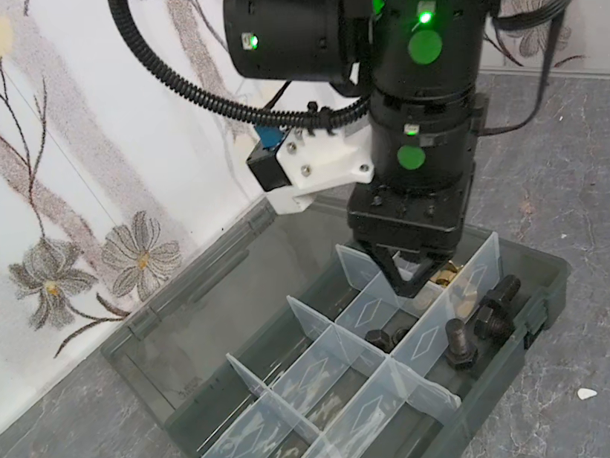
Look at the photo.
Q: From where this photo was taken, how far away is the surface at x=100, y=30? Measure in cm. Format: JSON
A: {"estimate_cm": 59.3}
Q: What depth would a depth sensor at the camera report for the surface at x=456, y=330? Measure in cm. Format: JSON
A: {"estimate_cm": 38.5}
Q: Give an estimate of the distance between the surface at x=362, y=117 and the surface at x=456, y=330. Measure in cm. Format: JSON
A: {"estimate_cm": 18.5}
Q: How big is the depth gap between the surface at x=594, y=36 and the surface at x=362, y=117? Measure in cm. Format: JSON
A: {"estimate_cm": 42.2}
Q: What's the distance from my viewpoint to the surface at x=324, y=386? Measure in cm. Format: JSON
A: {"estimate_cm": 42.3}
